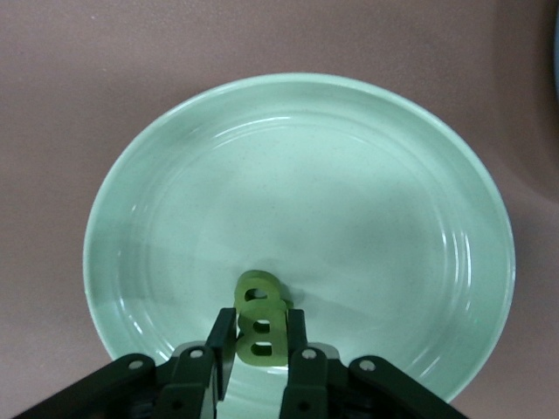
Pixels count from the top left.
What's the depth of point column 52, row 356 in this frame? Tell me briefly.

Along the camera's viewing axis, point column 52, row 356 is 20.5 centimetres out.

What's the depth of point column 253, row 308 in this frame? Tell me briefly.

Along the camera's viewing axis, point column 253, row 308 is 15.4 centimetres out.

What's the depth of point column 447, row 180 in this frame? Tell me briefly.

Along the camera's viewing axis, point column 447, row 180 is 15.0 centimetres out.

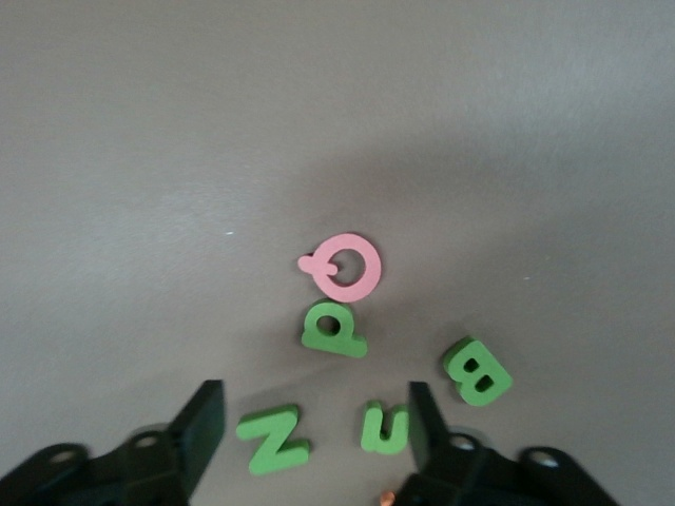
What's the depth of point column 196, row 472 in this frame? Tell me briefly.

Along the camera's viewing axis, point column 196, row 472 is 12.7 centimetres out.

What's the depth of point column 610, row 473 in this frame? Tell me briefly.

Along the camera's viewing axis, point column 610, row 473 is 22.0 centimetres out.

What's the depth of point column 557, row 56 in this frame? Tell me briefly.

Along the camera's viewing axis, point column 557, row 56 is 18.9 centimetres out.

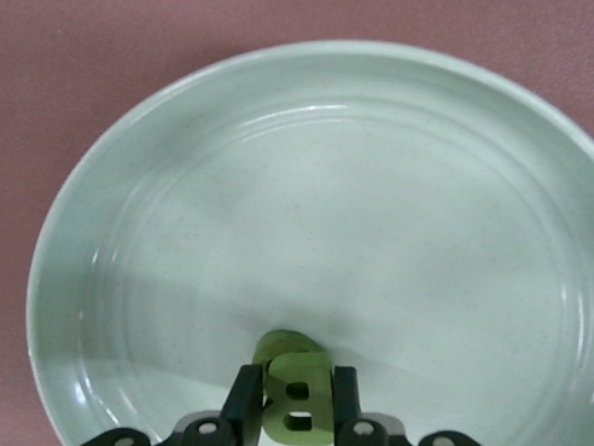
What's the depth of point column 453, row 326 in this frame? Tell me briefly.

Along the camera's viewing axis, point column 453, row 326 is 16.0 centimetres out.

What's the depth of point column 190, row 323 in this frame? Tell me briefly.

Along the camera's viewing axis, point column 190, row 323 is 17.0 centimetres out.

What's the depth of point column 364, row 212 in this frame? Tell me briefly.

Along the camera's viewing axis, point column 364, row 212 is 15.1 centimetres out.

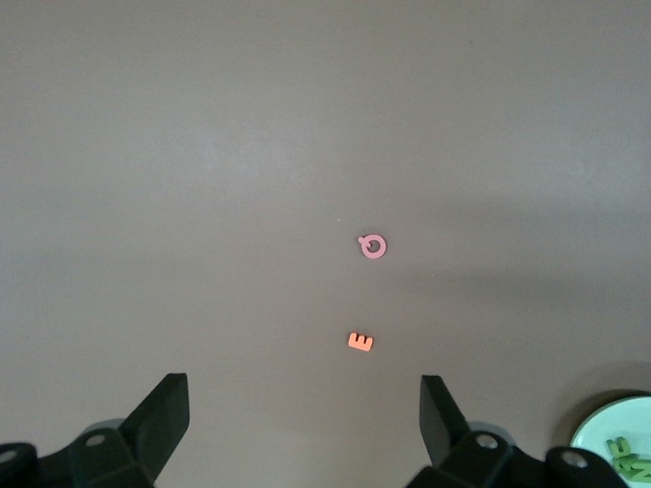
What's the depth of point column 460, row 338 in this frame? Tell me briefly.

Along the camera's viewing axis, point column 460, row 338 is 55.0 centimetres out.

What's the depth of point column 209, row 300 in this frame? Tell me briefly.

Along the camera's viewing axis, point column 209, row 300 is 57.7 centimetres out.

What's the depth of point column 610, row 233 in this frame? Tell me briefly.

Along the camera's viewing axis, point column 610, row 233 is 50.8 centimetres out.

